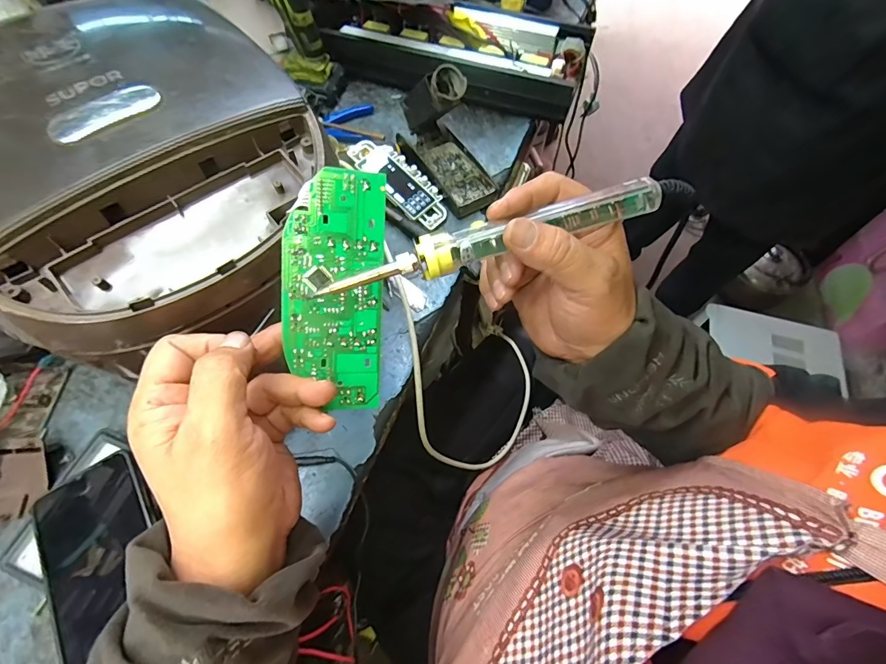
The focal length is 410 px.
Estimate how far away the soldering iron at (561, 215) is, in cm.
24.3
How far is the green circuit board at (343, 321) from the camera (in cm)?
27.0
